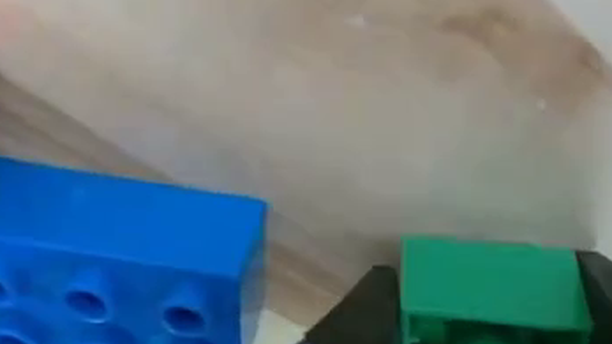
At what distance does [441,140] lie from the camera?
9.4 cm

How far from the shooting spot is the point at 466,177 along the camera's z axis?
0.321 feet

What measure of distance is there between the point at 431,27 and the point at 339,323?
4.5cm

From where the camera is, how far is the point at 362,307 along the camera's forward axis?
0.274 feet

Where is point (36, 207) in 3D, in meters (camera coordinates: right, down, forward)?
(-0.044, 0.006, 0.103)

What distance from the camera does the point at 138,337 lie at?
0.357ft

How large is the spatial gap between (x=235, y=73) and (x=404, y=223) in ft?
0.133

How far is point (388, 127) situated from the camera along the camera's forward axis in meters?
0.095

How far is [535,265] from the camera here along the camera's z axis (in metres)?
0.092

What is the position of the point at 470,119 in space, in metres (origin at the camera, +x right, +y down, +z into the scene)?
(0.027, -0.009, 0.091)

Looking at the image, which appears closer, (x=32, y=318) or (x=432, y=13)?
(x=432, y=13)

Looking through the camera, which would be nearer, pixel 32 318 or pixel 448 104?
pixel 448 104

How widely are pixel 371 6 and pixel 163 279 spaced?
0.055 meters

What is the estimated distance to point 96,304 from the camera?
10.4 cm

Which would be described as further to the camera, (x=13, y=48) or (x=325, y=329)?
(x=13, y=48)

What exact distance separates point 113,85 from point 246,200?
1.15 inches

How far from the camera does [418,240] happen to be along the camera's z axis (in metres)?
0.100

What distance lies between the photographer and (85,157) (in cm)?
11.2

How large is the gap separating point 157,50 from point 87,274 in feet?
0.125

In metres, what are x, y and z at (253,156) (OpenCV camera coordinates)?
(-0.009, -0.003, 0.104)

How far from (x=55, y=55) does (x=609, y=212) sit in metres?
0.098
